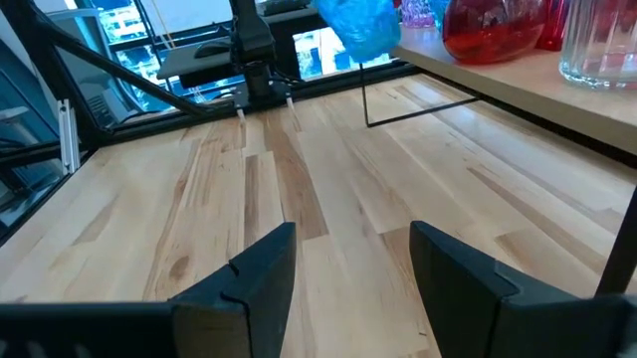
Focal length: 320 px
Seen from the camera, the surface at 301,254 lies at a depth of 311mm.
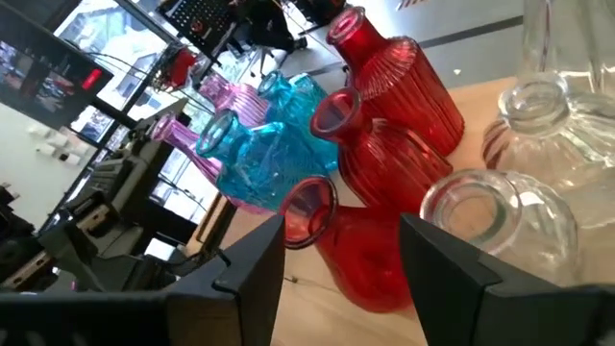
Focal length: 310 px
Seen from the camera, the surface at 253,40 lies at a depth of 2944mm.
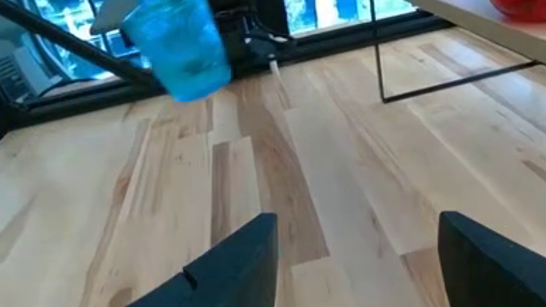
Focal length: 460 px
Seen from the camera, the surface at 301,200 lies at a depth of 395mm.
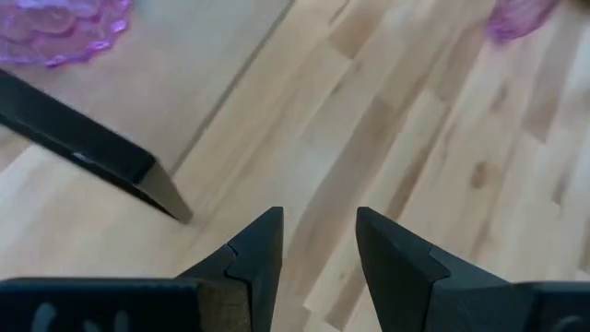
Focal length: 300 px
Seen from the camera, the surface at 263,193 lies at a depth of 281mm.
